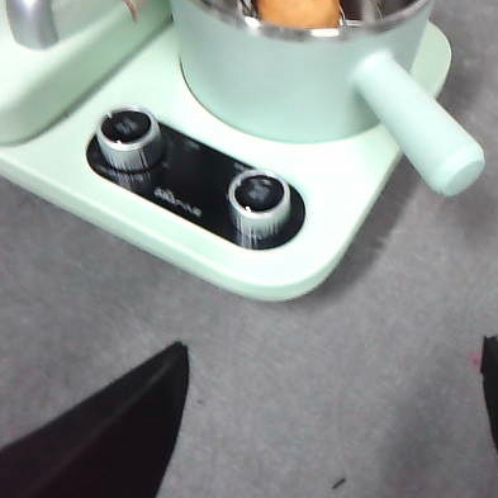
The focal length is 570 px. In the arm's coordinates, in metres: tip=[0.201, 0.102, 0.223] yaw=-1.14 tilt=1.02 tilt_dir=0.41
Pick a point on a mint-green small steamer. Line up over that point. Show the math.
Mint-green small steamer: pixel (280, 84)
Where the gripper would land: below the image
Offset right in the image ≈ -0.027 m
Offset up in the image ≈ 0.196 m
Image right, in the arm's axes = (cos(yaw), sin(yaw)) = (cos(-1.14), sin(-1.14)) = (0.418, -0.909)
Image up, in the arm's axes = (-sin(yaw), cos(yaw)) = (0.909, 0.418)
Move = offset right * image right + offset up * image up = -0.027 * (0.418, -0.909) + 0.196 * (0.909, 0.418) = (0.167, 0.106) m
Goal = tip + move = (0.201, 0.102) + (0.167, 0.106) = (0.368, 0.208) m
Length of the move = sqrt(0.167^2 + 0.106^2) = 0.198 m
Lined up already (within 0.02 m)? 0.198 >= 0.02, so no
